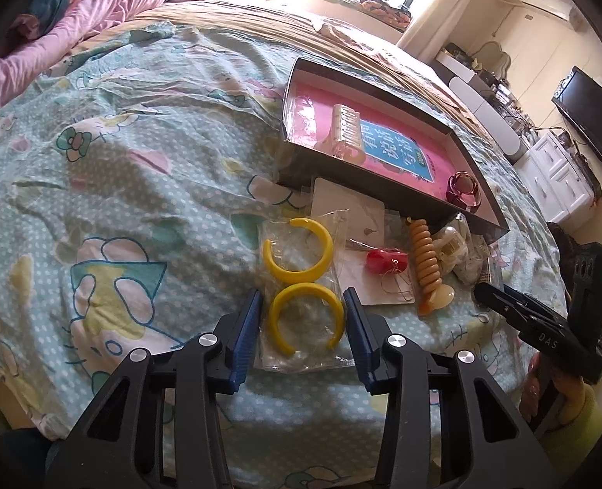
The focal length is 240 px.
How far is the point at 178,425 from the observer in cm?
3.9

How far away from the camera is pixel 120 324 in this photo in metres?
0.090

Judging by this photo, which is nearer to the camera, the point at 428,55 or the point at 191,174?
the point at 191,174

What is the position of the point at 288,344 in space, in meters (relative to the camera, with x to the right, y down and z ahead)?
(-0.006, 0.047, 0.106)

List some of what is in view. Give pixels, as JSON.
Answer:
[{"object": "dark screen", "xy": [585, 107]}]

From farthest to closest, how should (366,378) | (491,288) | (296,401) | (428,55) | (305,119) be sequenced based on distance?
1. (428,55)
2. (305,119)
3. (491,288)
4. (296,401)
5. (366,378)

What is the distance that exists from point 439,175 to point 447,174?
0.085 ft

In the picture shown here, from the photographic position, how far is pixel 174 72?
0.744ft

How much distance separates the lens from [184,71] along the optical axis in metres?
0.231

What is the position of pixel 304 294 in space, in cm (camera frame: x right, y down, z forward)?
(0.2, 2.4, 11.2)

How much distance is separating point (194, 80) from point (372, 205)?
25.7 cm

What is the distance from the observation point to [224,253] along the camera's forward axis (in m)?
0.129

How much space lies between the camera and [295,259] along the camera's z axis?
12.4cm

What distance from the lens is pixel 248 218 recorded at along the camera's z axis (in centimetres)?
14.8

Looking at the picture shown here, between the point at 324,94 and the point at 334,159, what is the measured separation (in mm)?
207

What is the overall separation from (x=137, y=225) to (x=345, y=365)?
14.1cm

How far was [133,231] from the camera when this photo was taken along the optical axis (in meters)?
0.113

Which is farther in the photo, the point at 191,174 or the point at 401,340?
the point at 191,174
